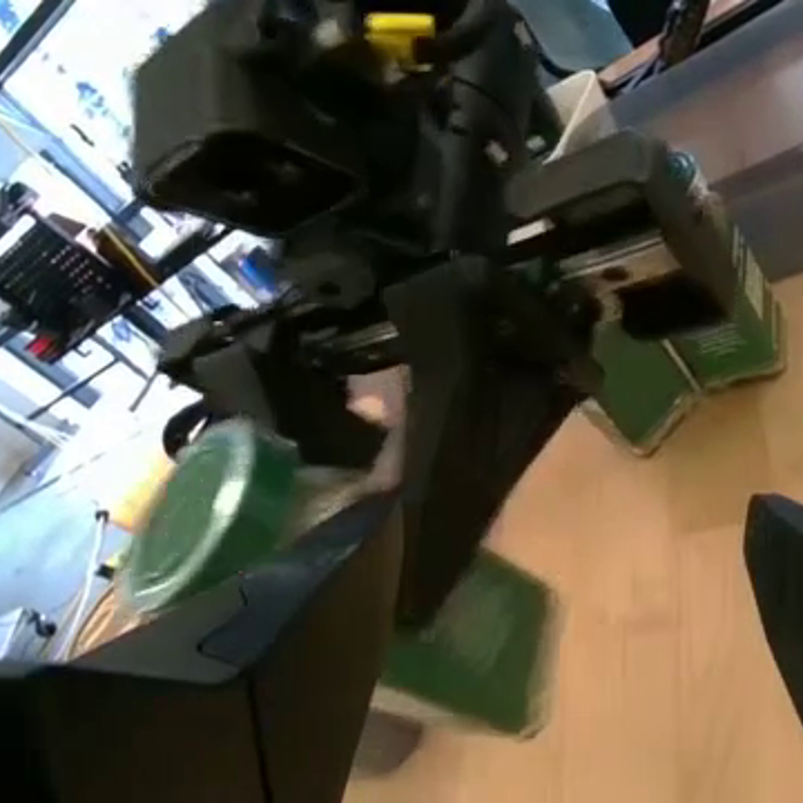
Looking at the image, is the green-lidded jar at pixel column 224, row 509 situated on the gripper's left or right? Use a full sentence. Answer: For alignment with the green-lidded jar at pixel column 224, row 509, the direction of travel is left.
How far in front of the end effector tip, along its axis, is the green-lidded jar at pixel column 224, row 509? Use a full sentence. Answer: The green-lidded jar at pixel column 224, row 509 lies ahead of the gripper tips, along the gripper axis, by 28 millimetres.
